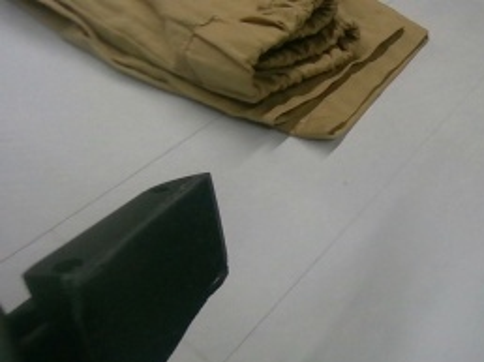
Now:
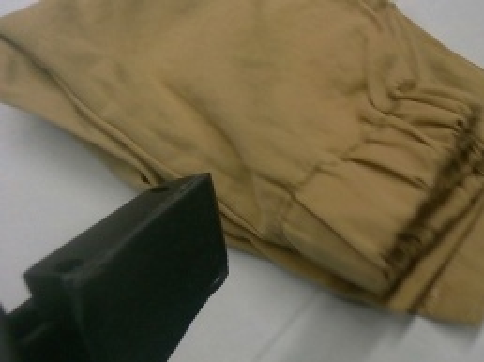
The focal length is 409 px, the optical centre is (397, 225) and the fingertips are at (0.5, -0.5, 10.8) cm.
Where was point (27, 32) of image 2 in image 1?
out of view
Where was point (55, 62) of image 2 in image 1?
out of view
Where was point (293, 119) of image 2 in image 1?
out of view
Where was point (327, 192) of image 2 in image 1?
[217, 29]
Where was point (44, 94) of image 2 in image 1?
out of view
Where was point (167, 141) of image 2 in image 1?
[104, 6]
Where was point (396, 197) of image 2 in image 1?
[265, 33]
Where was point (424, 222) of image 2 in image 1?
[295, 67]
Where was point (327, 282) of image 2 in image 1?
[222, 106]
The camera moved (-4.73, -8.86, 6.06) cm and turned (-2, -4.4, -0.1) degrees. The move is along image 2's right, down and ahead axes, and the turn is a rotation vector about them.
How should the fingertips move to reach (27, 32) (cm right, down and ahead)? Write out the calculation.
In image 1: out of view, so can't triangulate
Estimated depth ≈ 16.0 cm
Right of the camera = (x - centre x) × depth / focal length = (27 - 397) × 16.0 / 409 = -14.5 cm
Down from the camera = (y - centre y) × depth / focal length = (32 - 225) × 16.0 / 409 = -7.6 cm
From the fingertips = (right, down, depth) - fingertips = (-14.5, -7.6, 16.0) - (0.5, -0.5, 10.8) = (-15.0, -7.1, 5.2) cm
Between the fingers? no
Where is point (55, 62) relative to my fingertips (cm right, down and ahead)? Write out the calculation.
In image 1: out of view, so can't triangulate
Estimated depth ≈ 15.7 cm
Right of the camera ≈ -13.3 cm
Down from the camera ≈ -6.3 cm
From the fingertips = (right, down, depth) - fingertips = (-13.3, -6.3, 15.7) - (0.5, -0.5, 10.8) = (-13.8, -5.8, 4.9) cm
Between the fingers? no
